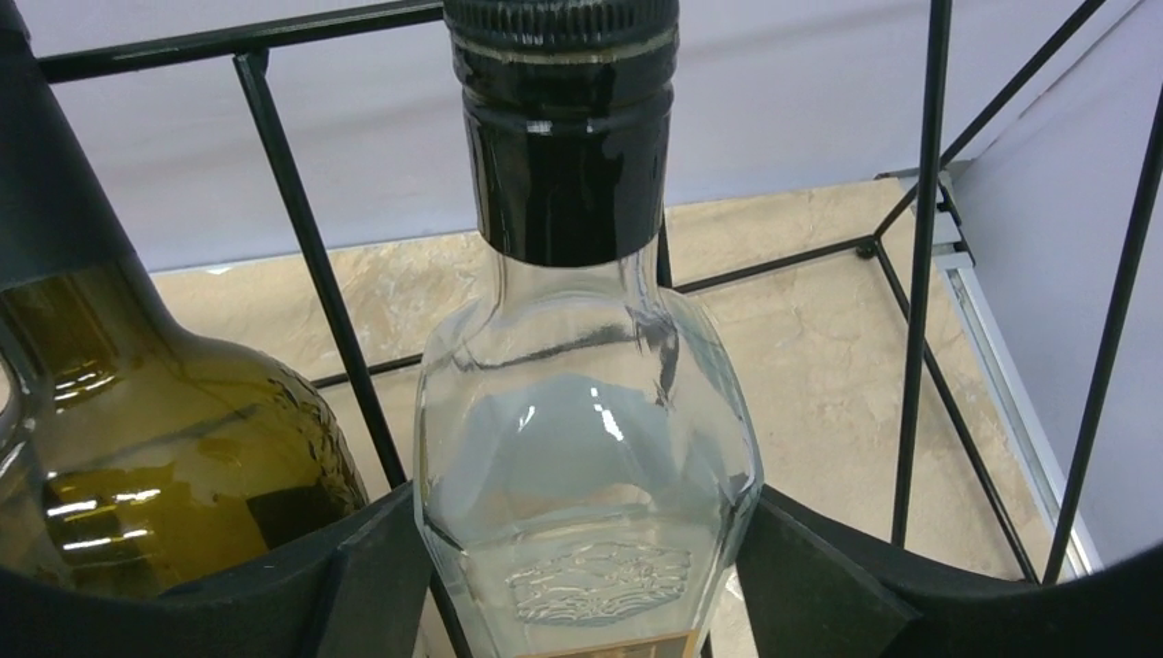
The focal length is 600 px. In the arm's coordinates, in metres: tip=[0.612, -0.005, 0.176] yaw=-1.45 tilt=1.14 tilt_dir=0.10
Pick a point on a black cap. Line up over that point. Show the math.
Black cap: pixel (571, 151)
Spot straight below the gripper: (582, 482)
Gap right in the picture ≈ -0.004 m
Gap up in the picture ≈ 0.030 m
Picture right, in the arm's axes = (cos(yaw), sin(yaw)) = (cos(-1.45), sin(-1.45)) = (0.121, -0.993)
Picture up, in the arm's axes = (-sin(yaw), cos(yaw)) = (0.993, 0.121)
Move = gap right · picture right + gap up · picture up = -0.004 · (0.121, -0.993) + 0.030 · (0.993, 0.121) = (0.029, 0.008) m
New position = tip + move = (0.612, -0.005) + (0.029, 0.008) = (0.641, 0.003) m
Distance to move = √(0.029² + 0.008²) = 0.030 m
Lined up to begin with (within 0.02 m)? 0.030 ≥ 0.02, so no
